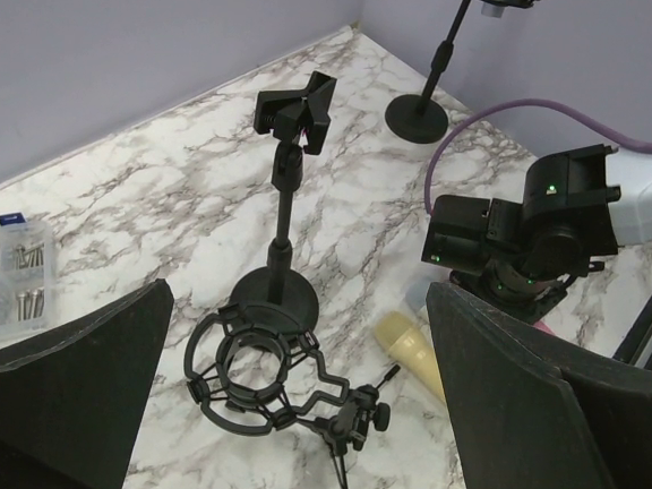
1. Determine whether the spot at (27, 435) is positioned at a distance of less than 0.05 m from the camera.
no
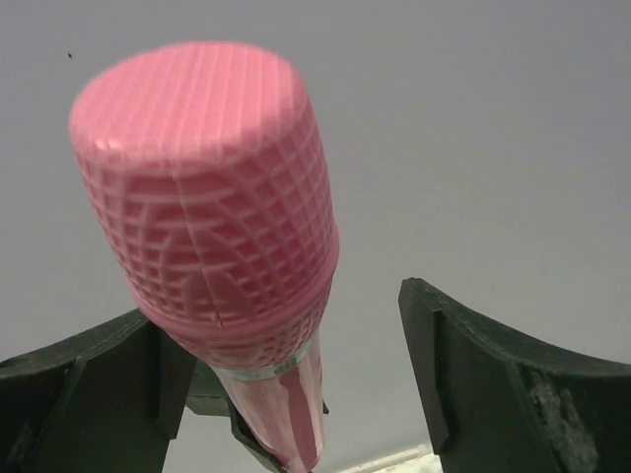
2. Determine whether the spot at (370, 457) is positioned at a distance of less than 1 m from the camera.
yes
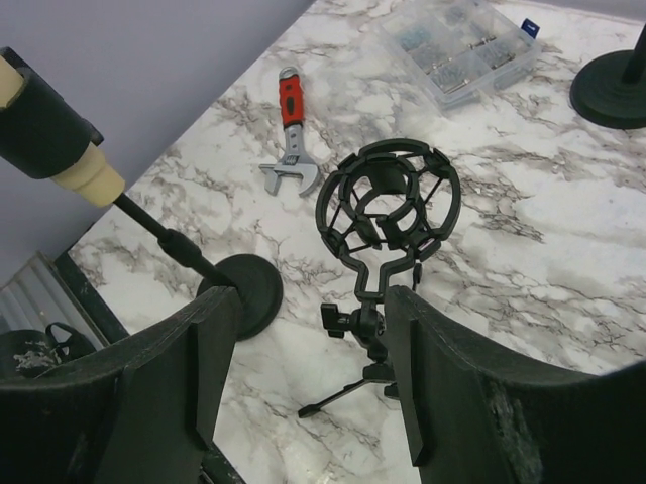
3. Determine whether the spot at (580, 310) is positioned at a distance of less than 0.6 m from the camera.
yes
